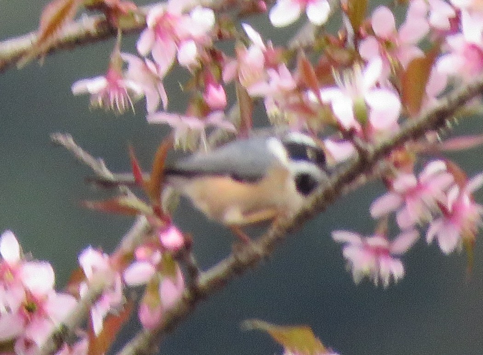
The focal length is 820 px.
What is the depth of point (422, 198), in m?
0.325
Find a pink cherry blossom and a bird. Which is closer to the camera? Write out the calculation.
Pink cherry blossom: at (109, 293), depth ~ 33.8 cm
Bird: at (249, 178), depth ~ 37.5 cm
Comparison: 33.8 < 37.5
Closer to the camera: pink cherry blossom
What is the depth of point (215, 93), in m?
0.338
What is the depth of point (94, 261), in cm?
32.8
